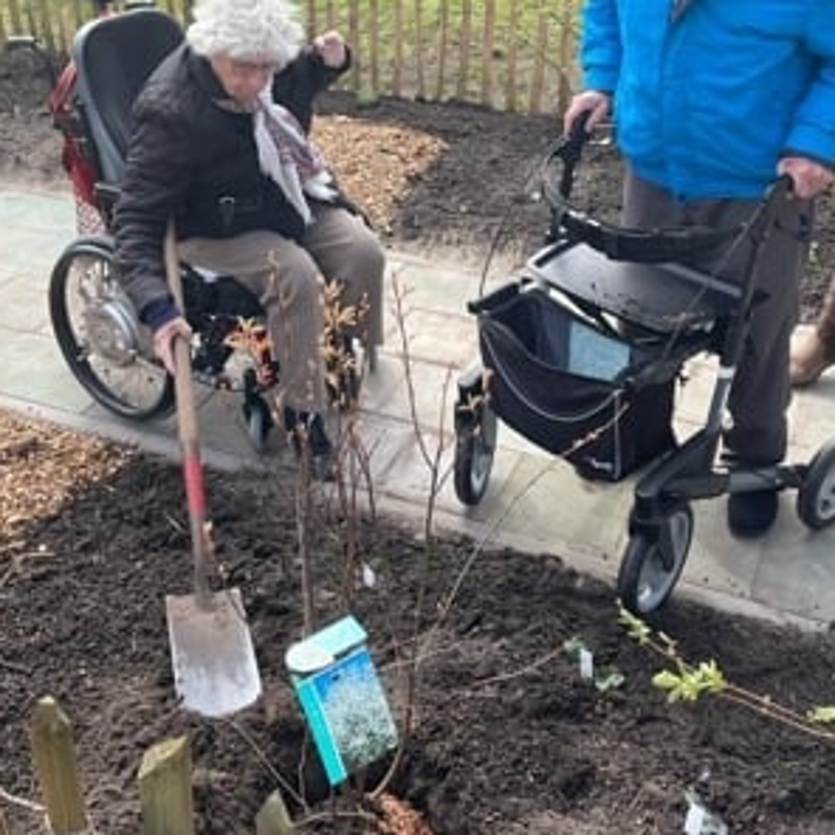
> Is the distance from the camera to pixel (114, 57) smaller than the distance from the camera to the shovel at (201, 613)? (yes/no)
No
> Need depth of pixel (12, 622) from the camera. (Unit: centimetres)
Approx. 353.9cm
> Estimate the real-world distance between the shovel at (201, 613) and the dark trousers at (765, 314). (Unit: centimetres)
Approx. 142.3cm
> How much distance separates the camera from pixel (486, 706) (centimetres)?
Approx. 325.2cm
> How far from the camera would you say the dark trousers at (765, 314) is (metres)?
Approx. 3.654m
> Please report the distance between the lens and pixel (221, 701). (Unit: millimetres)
Approx. 3200mm
